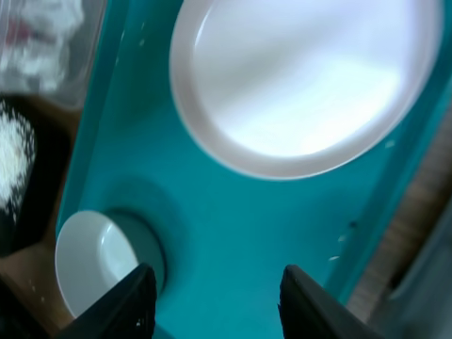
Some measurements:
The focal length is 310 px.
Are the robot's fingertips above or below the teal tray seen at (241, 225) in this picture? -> The robot's fingertips appear below the teal tray seen at (241, 225) in the picture.
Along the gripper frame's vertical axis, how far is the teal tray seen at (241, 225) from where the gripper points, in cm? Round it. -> Move 8 cm down.
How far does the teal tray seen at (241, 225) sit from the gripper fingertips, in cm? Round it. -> Looks like 17 cm.
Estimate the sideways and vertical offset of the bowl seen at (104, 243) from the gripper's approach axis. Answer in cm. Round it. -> Shift 12 cm to the left and 14 cm down.
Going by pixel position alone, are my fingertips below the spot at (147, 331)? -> No.
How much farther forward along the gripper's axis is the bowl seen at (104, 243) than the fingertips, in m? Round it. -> Approx. 0.20 m.
